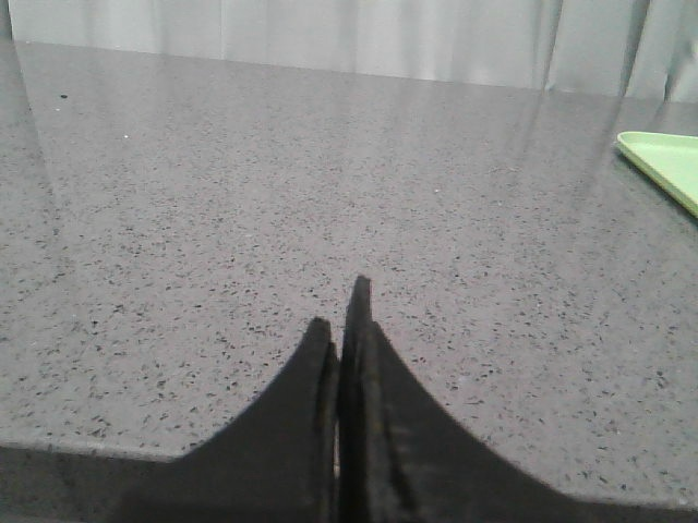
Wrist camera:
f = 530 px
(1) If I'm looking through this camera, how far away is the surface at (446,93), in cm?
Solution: 68.0cm.
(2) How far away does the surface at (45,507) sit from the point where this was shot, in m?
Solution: 0.181m.
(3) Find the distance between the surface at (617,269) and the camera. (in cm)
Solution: 30.8cm.
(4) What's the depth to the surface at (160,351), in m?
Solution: 0.218m.
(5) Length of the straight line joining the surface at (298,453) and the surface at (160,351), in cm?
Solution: 16.9cm.
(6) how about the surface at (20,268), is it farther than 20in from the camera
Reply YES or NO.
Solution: NO.
